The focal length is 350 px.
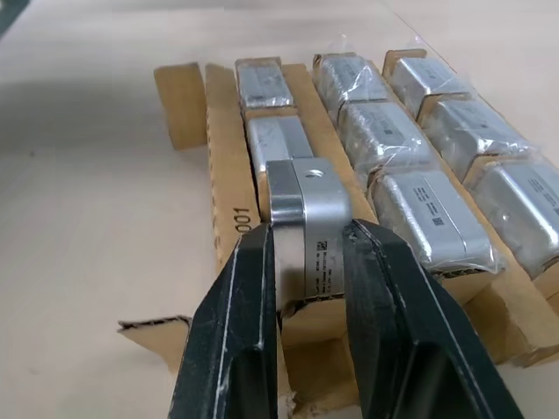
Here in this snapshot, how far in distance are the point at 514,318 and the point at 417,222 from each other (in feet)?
0.128

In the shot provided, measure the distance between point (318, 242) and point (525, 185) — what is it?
0.287ft

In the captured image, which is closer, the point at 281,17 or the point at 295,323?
the point at 295,323

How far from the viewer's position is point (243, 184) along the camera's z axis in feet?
0.451

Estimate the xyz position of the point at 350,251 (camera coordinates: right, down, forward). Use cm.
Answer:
(1.8, 1.0, 8.7)

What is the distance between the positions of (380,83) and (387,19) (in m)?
0.214

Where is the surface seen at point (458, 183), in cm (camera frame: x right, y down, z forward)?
(7.6, -1.1, 14.7)

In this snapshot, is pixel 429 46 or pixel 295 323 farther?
pixel 429 46

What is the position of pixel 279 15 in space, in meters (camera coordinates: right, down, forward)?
(0.000, -0.192, 0.340)

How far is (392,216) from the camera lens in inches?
4.92

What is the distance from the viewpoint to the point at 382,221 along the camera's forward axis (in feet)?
0.429

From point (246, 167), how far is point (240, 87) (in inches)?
2.05

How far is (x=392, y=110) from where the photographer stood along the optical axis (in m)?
0.160

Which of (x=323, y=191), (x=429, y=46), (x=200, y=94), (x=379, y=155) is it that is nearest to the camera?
(x=323, y=191)

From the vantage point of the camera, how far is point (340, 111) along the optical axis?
0.170 meters

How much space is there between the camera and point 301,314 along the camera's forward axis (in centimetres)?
10.6

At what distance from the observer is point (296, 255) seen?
10.0 centimetres

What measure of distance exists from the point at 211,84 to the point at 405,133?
10.7 centimetres

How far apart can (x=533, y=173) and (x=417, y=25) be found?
0.260m

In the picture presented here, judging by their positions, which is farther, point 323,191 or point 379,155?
point 379,155

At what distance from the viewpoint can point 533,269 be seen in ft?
0.377

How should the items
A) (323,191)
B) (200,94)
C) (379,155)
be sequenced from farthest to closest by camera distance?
1. (200,94)
2. (379,155)
3. (323,191)

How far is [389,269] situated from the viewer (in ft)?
0.225
